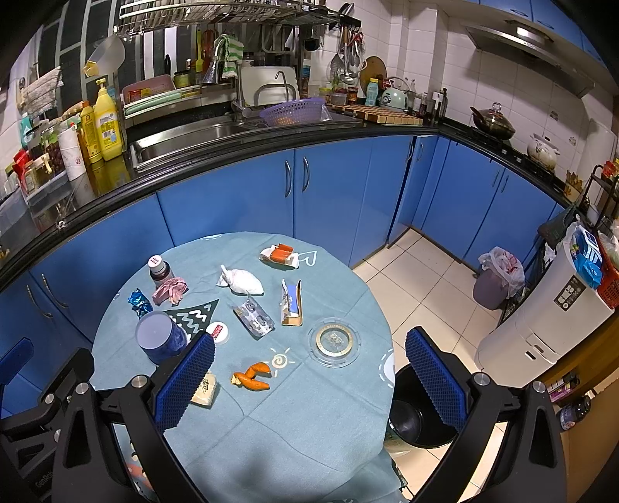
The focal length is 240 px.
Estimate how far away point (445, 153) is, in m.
1.160
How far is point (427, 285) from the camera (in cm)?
126.8
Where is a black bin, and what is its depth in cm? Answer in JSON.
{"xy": [418, 410], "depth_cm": 56.7}
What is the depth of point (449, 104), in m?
1.306
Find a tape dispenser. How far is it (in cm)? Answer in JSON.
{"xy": [281, 255], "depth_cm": 45.5}
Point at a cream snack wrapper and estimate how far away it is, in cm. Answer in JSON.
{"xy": [205, 391], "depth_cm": 26.6}
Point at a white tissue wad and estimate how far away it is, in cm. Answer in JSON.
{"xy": [242, 283], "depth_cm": 40.9}
